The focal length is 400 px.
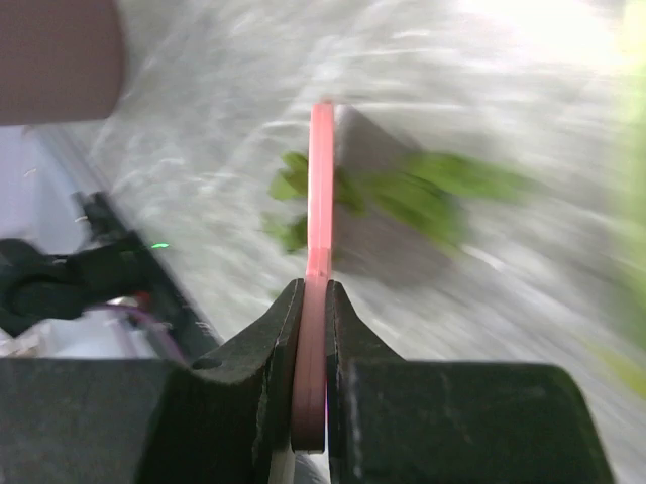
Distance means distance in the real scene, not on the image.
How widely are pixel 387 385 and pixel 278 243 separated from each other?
0.960 feet

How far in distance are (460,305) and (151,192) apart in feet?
1.087

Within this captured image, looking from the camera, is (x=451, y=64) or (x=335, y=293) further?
(x=451, y=64)

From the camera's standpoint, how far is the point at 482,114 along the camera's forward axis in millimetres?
209

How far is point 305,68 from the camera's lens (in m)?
0.268

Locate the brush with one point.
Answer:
(320, 182)

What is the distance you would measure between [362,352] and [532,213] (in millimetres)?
164

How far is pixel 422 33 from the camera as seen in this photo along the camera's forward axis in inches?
8.57

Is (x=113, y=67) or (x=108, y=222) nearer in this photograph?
(x=113, y=67)

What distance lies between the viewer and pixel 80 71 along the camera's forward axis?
14.43 inches

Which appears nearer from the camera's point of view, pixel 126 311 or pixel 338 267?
pixel 338 267

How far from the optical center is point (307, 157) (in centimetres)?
28.4

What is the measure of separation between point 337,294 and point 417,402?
9.0cm

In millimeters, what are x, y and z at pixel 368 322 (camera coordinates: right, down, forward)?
(27, 59, 283)

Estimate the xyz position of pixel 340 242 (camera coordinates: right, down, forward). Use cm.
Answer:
(0.7, 0.2, 28.2)

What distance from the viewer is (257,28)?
0.933 ft

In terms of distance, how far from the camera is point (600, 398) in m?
0.205

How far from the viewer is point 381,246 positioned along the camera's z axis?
264 mm
